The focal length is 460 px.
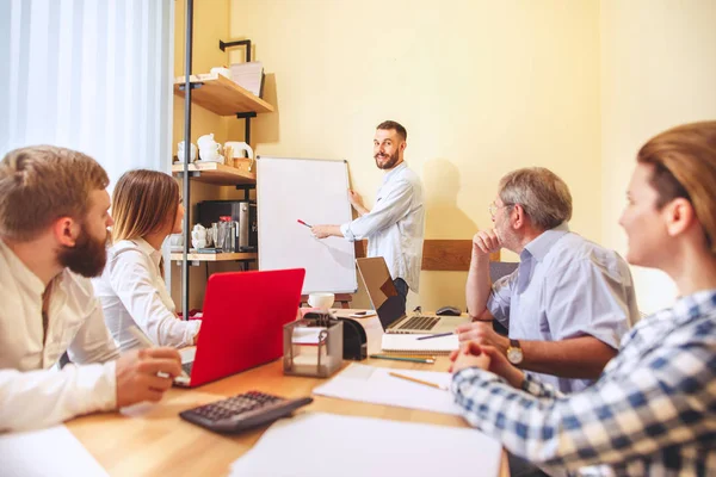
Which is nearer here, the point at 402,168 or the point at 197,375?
the point at 197,375

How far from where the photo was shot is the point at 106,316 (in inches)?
53.7

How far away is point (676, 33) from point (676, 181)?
5.02 feet

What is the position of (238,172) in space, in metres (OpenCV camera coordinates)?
(-0.78, -0.43, 3.00)

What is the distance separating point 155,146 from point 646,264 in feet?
8.06

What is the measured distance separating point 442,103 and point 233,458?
2.96 meters

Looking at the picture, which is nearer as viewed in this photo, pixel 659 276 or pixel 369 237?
pixel 659 276

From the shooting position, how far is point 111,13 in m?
2.21

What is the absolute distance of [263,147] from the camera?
141 inches

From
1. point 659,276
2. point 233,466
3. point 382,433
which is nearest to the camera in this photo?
point 233,466

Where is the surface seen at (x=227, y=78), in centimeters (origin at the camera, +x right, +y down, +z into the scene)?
(-82, -100, 287)

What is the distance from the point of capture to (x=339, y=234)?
2.99 meters

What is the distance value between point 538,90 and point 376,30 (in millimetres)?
1227

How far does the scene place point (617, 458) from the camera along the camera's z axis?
0.54 m

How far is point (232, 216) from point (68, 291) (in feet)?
6.89

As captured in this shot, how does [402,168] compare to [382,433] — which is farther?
[402,168]

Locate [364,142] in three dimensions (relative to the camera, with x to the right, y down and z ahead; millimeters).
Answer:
(48, -699, 3348)

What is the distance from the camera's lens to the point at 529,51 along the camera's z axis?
3.05 m

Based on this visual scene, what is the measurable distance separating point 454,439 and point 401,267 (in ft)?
6.94

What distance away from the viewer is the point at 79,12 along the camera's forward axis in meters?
2.02

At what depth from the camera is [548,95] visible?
3.02 metres

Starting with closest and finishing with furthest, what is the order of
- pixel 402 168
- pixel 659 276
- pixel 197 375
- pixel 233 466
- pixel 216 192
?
pixel 233 466
pixel 197 375
pixel 659 276
pixel 402 168
pixel 216 192

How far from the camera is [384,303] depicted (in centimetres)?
158
